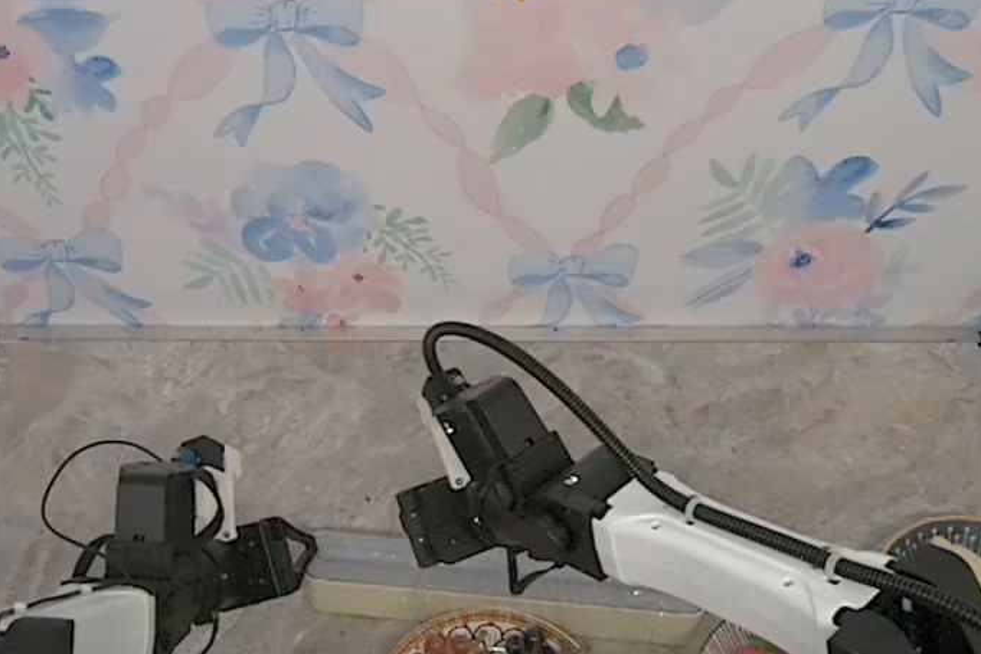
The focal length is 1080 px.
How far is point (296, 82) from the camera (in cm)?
103.2
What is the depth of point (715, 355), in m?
1.226
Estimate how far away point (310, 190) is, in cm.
112.9
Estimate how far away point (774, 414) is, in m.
1.174
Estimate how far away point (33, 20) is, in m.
0.974
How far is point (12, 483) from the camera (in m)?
1.112
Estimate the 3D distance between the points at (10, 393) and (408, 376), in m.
0.441
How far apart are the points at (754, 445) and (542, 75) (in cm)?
44.1
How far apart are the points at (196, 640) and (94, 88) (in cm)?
53.4
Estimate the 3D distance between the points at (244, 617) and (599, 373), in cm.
48.2
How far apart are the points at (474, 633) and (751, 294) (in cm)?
54.8
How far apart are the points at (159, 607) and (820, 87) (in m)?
0.783
